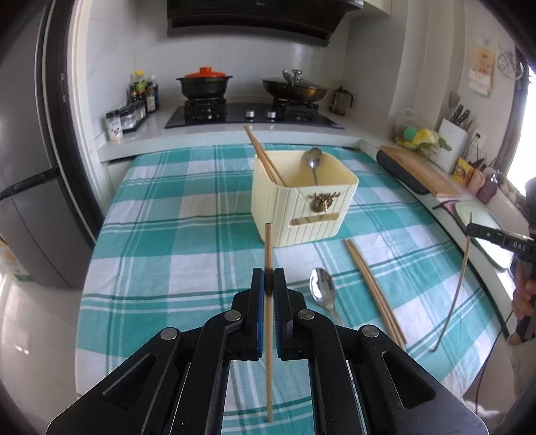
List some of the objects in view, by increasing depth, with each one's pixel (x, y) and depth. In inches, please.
metal spoon: [322, 287], 11.2 in
cream plastic box: [302, 211], 12.2 in
metal spoon: [314, 156], 15.1 in
seasoning jar: [113, 120], 19.6 in
wooden cutting board: [423, 171], 21.9 in
seasoning jar: [128, 121], 22.8 in
seasoning jar: [140, 108], 26.1 in
black pot: [192, 88], 26.4 in
black pot: [296, 89], 28.2 in
black gas stove: [194, 112], 28.7 in
glass kettle: [342, 99], 40.5 in

